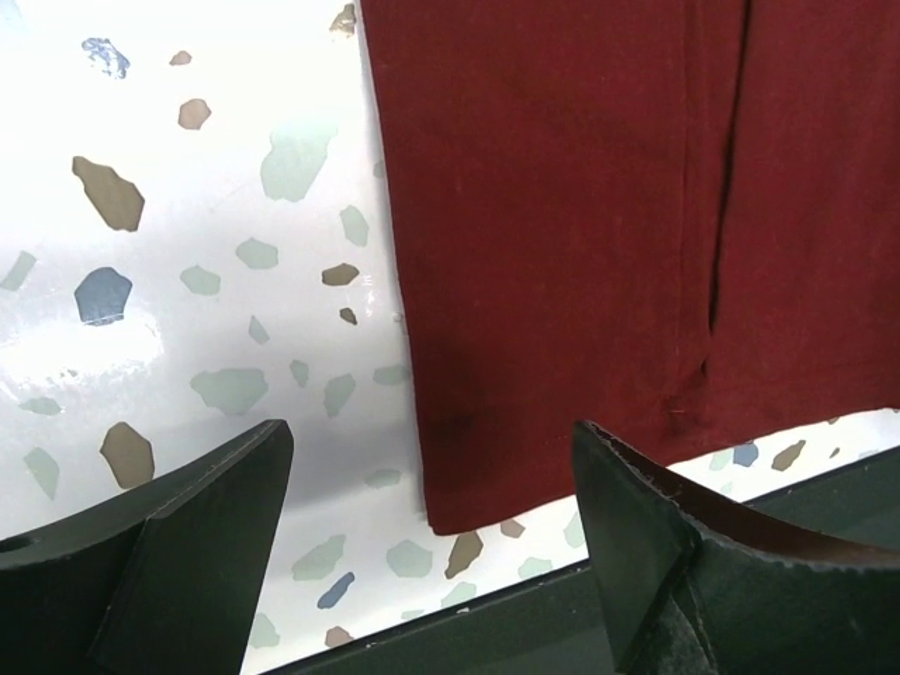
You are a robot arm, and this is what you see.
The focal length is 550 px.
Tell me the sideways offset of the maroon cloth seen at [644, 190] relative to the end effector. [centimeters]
right by 6.9 centimetres
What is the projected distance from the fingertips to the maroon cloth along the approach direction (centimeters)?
7.3 centimetres
